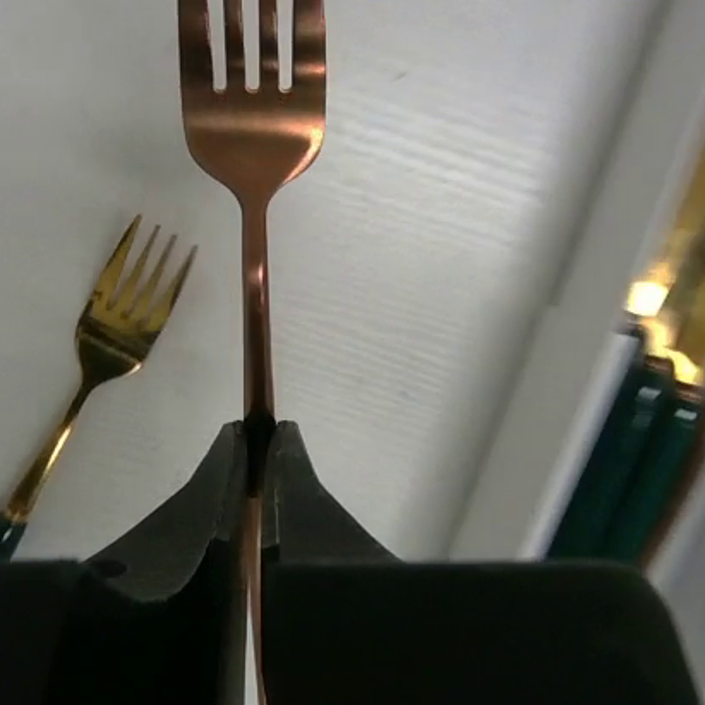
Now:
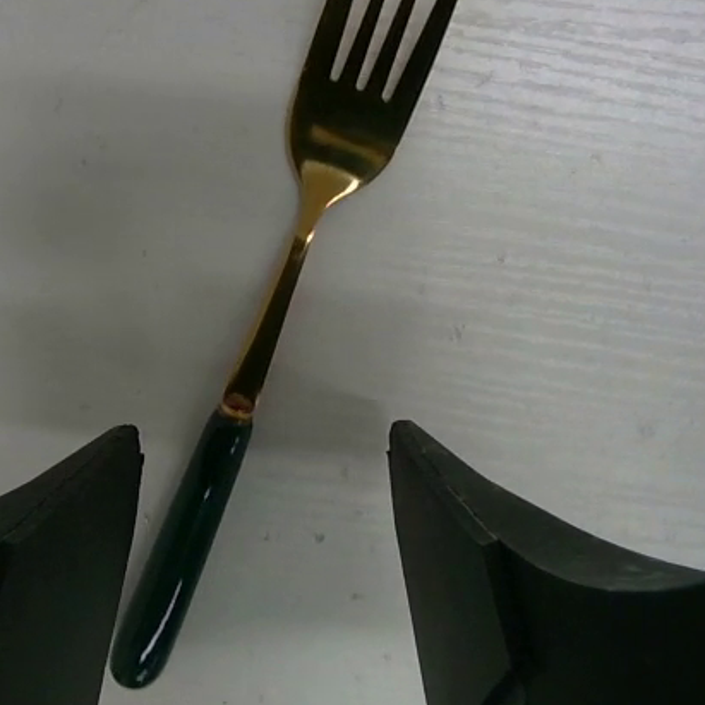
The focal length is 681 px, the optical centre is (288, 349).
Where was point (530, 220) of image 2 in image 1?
[231, 413]
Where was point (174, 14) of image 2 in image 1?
[6, 247]
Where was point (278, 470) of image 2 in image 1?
[43, 558]
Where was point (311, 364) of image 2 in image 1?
[74, 486]
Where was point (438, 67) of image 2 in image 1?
[178, 310]
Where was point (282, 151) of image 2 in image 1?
[69, 345]
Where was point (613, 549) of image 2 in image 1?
on the gripper
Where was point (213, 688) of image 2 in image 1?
out of view
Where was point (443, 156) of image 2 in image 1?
[177, 365]
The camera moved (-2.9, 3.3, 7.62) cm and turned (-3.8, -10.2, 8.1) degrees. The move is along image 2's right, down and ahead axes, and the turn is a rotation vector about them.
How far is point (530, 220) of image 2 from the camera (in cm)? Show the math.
Same point in image 1: (231, 413)
Lens distortion: small
Corrected for the turn = (231, 413) rotated by (3.8, 10.2, -8.1) degrees = (359, 367)
Parallax in x = 359 − 530 = -171 px
Pixels from centre = 359 − 288 = 71 px
Depth = (focal length × move right − pixels from centre × move ahead) ÷ parallax = (681 × (-2.9) − 71 × 7.62) ÷ (-171) = (-1974.9 − 541.02) ÷ (-171) = -2515.92 ÷ (-171) = 14.7 cm
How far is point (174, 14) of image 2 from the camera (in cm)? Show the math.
Same point in image 1: (6, 247)
Lens distortion: small
Corrected for the turn = (6, 247) rotated by (3.8, 10.2, -8.1) degrees = (123, 238)
Parallax in y = 238 − 14 = 224 px
Pixels from centre = 238 − 349 = -111 px
Depth = (focal length × move down − pixels from centre × move ahead) ÷ parallax = (681 × 3.3 − (-111) × 7.62) ÷ 224 = (2247.3 − (-845.82)) ÷ 224 = 3093.12 ÷ 224 = 13.8 cm
